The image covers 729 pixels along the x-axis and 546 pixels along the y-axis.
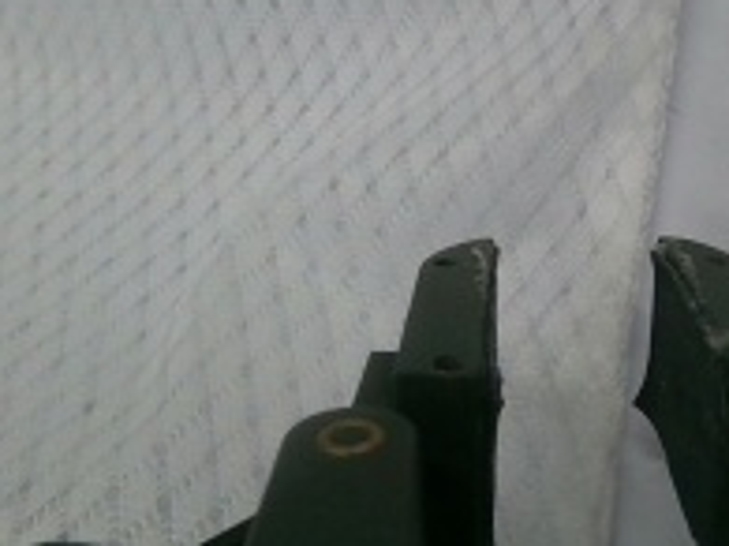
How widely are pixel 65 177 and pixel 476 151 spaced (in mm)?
91

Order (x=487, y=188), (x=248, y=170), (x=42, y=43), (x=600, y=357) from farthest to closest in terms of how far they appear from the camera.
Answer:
(x=42, y=43)
(x=248, y=170)
(x=487, y=188)
(x=600, y=357)

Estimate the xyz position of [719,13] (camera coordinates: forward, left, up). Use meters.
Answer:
(0.131, -0.061, 0.045)

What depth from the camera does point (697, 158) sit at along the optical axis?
12.3 cm

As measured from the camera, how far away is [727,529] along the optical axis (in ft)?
0.23

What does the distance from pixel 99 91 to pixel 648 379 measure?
13.6 cm

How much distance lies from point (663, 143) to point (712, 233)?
0.02 metres

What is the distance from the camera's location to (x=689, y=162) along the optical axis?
0.403 ft

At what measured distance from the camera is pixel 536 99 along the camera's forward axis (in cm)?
13.3

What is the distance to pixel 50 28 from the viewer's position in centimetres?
19.6

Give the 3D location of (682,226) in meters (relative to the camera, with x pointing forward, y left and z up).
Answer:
(0.115, -0.047, 0.007)

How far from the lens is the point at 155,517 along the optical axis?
12.5cm

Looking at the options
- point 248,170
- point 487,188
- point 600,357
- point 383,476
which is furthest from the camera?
point 248,170

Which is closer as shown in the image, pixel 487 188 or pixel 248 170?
pixel 487 188

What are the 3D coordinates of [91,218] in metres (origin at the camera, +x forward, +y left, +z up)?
(0.174, 0.052, 0.011)

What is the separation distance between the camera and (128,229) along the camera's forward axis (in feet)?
0.55

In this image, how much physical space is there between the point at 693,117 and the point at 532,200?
3.1cm

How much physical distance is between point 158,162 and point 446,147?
0.209 feet

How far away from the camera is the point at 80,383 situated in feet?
0.50

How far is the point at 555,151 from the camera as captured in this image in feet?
0.41

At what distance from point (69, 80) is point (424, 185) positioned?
0.09m

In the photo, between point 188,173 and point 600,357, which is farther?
point 188,173

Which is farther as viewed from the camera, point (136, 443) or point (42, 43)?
point (42, 43)
